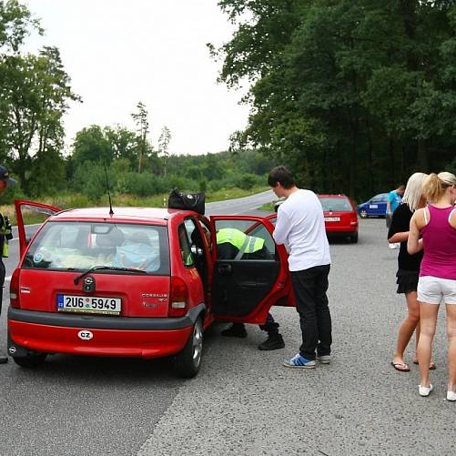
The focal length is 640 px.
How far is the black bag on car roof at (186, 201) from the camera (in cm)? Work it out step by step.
Endpoints: (168, 197), (205, 204)
Physical size ≈ 38.8 cm
Size in the image = √((205 − 168)² + (204 − 197)²) = 38 px
Depth = focal length × physical size ÷ size in the image = 640 × 38.8 ÷ 38 = 653.5 cm
